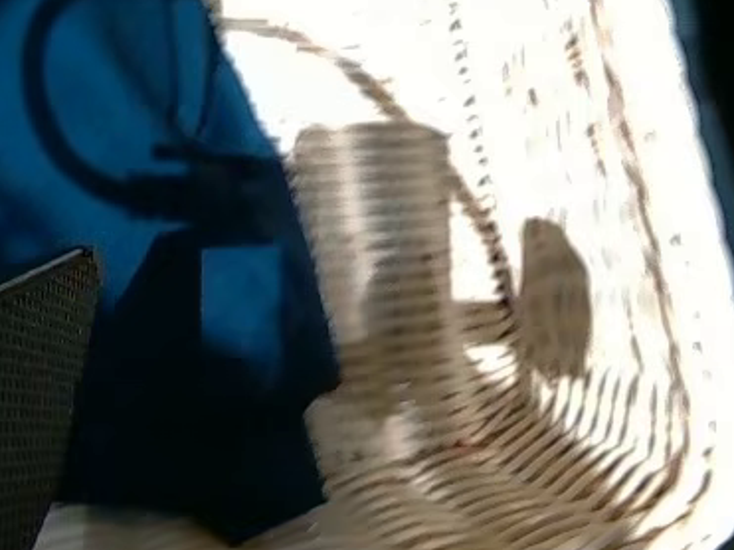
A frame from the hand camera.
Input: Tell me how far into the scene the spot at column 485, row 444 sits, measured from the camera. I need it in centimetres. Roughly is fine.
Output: 24 centimetres
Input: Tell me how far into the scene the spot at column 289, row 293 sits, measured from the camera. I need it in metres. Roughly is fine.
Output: 0.23 metres
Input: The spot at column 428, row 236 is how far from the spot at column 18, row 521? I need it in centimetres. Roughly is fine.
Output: 17 centimetres
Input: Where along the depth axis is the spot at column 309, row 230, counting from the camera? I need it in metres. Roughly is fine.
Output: 0.23 metres
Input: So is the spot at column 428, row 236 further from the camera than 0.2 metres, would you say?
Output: yes
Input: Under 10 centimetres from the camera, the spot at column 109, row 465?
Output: no
